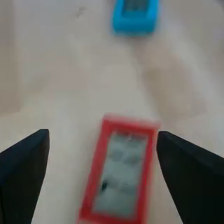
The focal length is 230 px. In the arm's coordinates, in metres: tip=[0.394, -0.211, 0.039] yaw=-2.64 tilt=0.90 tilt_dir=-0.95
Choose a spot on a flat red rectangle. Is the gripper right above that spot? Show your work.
Flat red rectangle: pixel (121, 172)
Spot straight below the gripper: (107, 164)
Gap right in the image ≈ 0.009 m
Gap up in the image ≈ -0.005 m
Image right, in the arm's axes = (cos(yaw), sin(yaw)) = (cos(-2.64), sin(-2.64)) = (-0.877, -0.481)
Image up, in the arm's axes = (-sin(yaw), cos(yaw)) = (0.481, -0.877)
Move = gap right * image right + gap up * image up = 0.009 * (-0.877, -0.481) + (-0.005) * (0.481, -0.877) = (-0.010, 0.000) m
Goal = tip + move = (0.394, -0.211) + (-0.010, 0.000) = (0.384, -0.211) m
Distance to move = sqrt((-0.010)^2 + 0.000^2) = 0.010 m
Lined up (within 0.02 m)? 0.010 < 0.02, so yes
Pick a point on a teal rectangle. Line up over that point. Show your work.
Teal rectangle: pixel (136, 2)
Spot straight below the gripper: (107, 164)
Gap right in the image ≈ 0.036 m
Gap up in the image ≈ 0.141 m
Image right, in the arm's axes = (cos(yaw), sin(yaw)) = (cos(-2.64), sin(-2.64)) = (-0.877, -0.481)
Image up, in the arm's axes = (-sin(yaw), cos(yaw)) = (0.481, -0.877)
Move = gap right * image right + gap up * image up = 0.036 * (-0.877, -0.481) + 0.141 * (0.481, -0.877) = (0.036, -0.141) m
Goal = tip + move = (0.394, -0.211) + (0.036, -0.141) = (0.430, -0.352) m
Distance to move = sqrt(0.036^2 + (-0.141)^2) = 0.146 m
Lined up already (within 0.02 m)? 0.146 >= 0.02, so no
